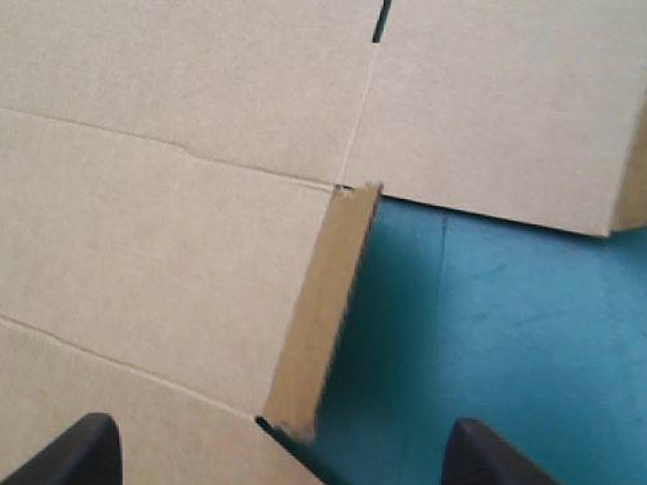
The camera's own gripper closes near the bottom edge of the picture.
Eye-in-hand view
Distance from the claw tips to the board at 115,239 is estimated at 21.2 cm.
